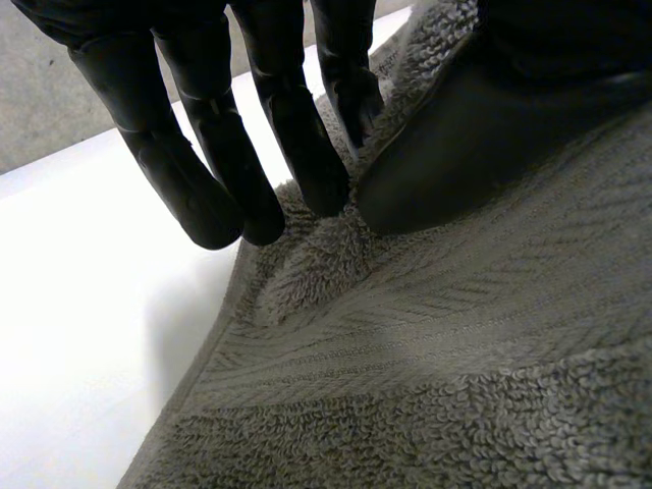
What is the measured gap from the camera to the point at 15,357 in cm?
22.0

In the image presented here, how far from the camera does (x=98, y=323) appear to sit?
0.231m

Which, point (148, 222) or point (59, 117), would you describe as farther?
point (59, 117)

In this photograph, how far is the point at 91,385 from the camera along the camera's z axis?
20.3cm

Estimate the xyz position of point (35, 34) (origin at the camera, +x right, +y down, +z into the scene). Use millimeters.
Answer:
(-361, -265, 491)

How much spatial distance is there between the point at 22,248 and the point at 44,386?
150mm

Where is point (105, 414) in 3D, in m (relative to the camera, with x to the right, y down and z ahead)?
(-0.107, 0.080, 0.192)

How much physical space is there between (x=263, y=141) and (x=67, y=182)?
0.195 m

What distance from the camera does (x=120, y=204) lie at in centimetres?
33.0

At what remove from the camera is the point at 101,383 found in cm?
20.3

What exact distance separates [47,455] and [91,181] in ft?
0.883

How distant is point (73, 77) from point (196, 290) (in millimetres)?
460

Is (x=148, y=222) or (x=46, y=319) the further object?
(x=148, y=222)

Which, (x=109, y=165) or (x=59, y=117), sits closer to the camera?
(x=109, y=165)

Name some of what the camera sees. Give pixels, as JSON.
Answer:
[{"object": "towel", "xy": [428, 356]}]

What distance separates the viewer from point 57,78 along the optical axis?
51.7 centimetres

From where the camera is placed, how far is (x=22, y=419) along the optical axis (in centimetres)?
19.4

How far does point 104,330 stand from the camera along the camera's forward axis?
0.745 feet
